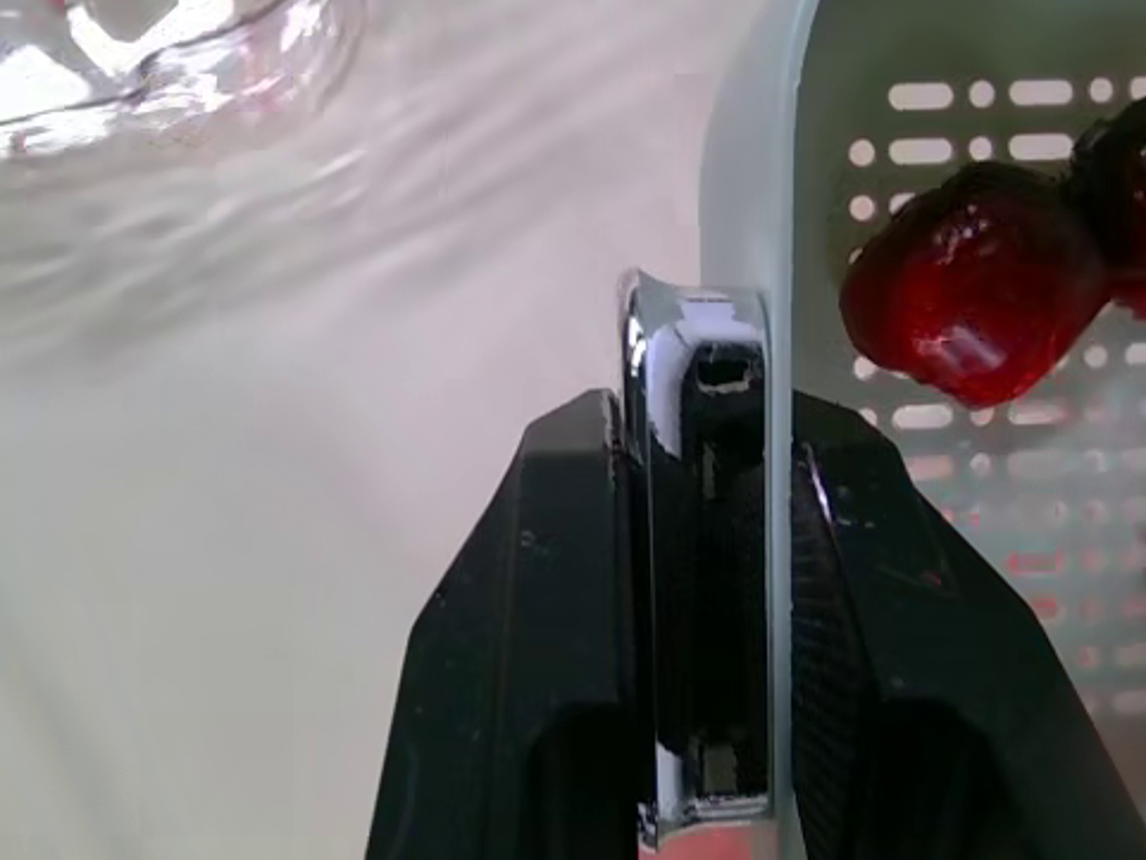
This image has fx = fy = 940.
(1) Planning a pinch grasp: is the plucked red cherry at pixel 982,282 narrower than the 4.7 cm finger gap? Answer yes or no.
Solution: yes
